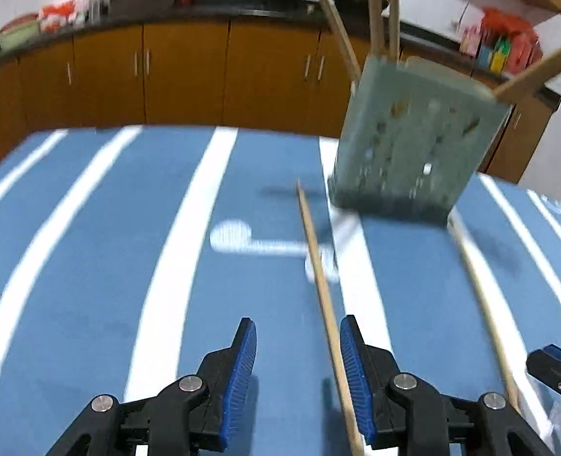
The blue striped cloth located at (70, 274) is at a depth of 19 centimetres.
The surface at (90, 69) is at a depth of 108 centimetres.
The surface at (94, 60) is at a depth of 105 centimetres.
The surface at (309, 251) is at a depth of 24 centimetres.
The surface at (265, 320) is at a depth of 18 centimetres.
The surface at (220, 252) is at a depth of 22 centimetres.
